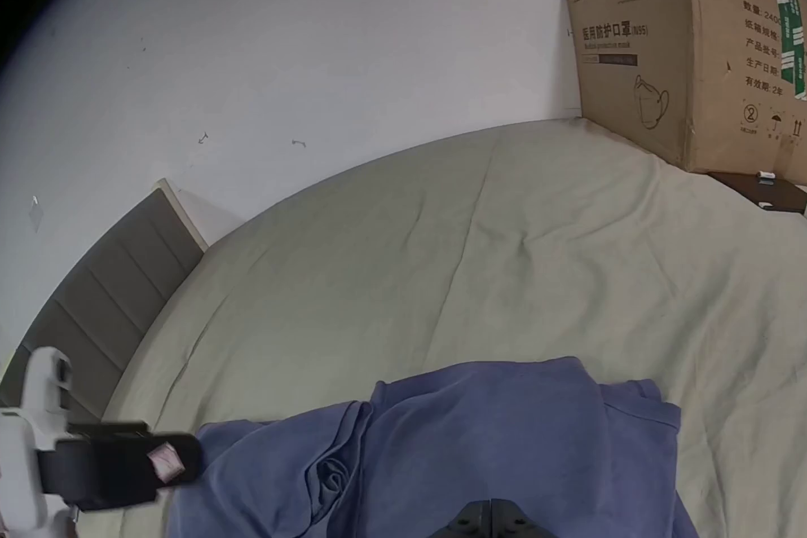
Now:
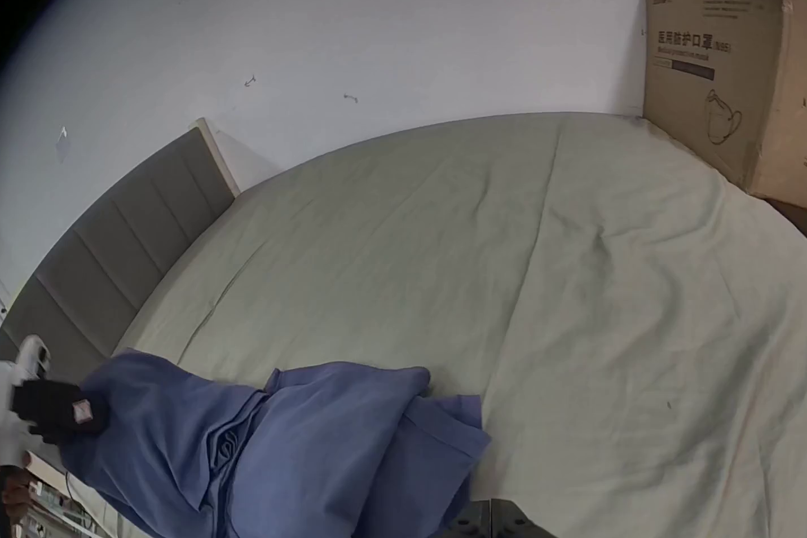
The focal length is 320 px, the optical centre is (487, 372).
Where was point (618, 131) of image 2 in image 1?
[554, 134]
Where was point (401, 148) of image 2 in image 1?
[348, 185]
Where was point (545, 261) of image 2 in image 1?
[468, 275]
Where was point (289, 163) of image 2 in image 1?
[250, 213]
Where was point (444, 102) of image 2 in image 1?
[387, 134]
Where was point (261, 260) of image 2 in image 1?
[224, 313]
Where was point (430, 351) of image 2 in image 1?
[362, 377]
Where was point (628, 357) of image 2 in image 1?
[548, 355]
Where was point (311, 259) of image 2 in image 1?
[265, 306]
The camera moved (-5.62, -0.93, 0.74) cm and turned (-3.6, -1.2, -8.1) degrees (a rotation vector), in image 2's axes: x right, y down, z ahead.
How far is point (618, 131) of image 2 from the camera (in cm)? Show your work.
Match in image 1: (554, 134)
Lens distortion: too large to triangulate
Estimated depth ≈ 60.5 cm
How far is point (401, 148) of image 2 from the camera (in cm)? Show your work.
Match in image 1: (348, 185)
Lens distortion: too large to triangulate
Estimated depth ≈ 65.5 cm
